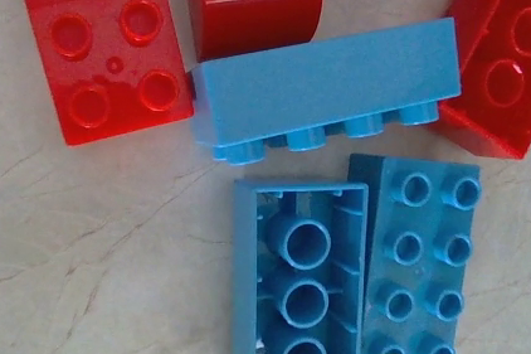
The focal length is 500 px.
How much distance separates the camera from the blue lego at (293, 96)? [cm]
Maybe 11 centimetres.
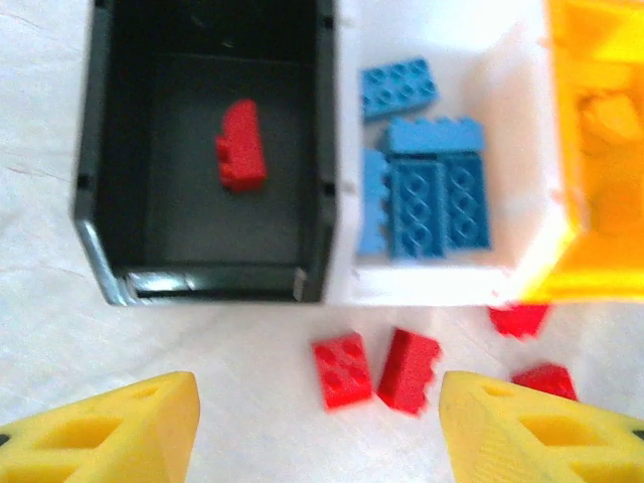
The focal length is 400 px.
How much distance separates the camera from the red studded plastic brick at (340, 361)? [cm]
Maybe 25 centimetres.
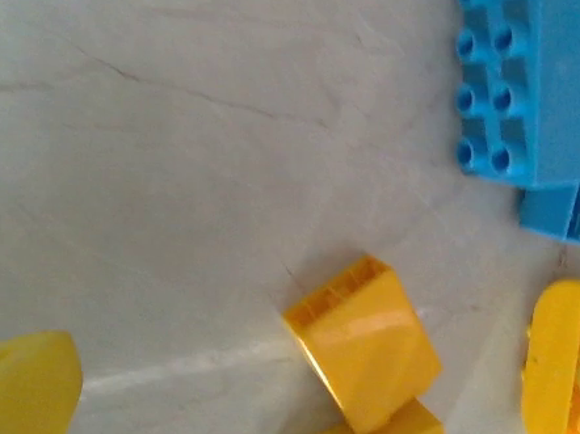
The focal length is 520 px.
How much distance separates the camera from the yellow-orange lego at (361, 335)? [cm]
Maybe 14 centimetres.
